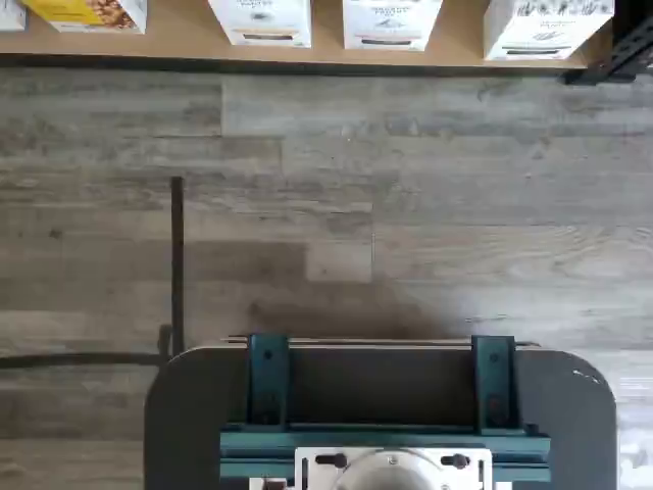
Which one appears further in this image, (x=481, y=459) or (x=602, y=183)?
(x=602, y=183)

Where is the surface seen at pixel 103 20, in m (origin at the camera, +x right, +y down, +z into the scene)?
(-0.330, -0.335, 0.883)

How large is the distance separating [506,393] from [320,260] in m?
0.434

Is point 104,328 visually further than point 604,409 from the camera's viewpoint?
Yes

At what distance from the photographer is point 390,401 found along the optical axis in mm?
662

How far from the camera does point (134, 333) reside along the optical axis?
100.2 centimetres

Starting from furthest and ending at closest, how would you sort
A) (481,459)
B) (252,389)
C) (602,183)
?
(602,183) > (252,389) > (481,459)

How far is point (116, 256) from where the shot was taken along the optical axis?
100.2 centimetres

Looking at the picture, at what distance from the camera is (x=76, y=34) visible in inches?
36.46

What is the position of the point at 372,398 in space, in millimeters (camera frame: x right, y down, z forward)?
(41, 153, 663)

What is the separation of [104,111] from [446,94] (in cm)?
55.1

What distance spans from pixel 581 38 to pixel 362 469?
0.611 m

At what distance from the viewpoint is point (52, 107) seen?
1.001 m

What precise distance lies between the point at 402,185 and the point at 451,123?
0.126 metres

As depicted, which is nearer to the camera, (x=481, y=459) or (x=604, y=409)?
(x=481, y=459)

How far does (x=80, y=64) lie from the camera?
0.986m

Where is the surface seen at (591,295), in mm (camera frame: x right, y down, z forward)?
(406, 62, 980)

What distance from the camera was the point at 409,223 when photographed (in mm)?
986

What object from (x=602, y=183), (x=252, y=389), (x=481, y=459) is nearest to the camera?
(x=481, y=459)

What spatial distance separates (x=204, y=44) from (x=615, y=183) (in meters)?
0.673

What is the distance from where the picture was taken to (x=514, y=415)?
0.619 meters

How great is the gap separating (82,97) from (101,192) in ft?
0.510

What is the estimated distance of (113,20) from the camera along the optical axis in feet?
2.899
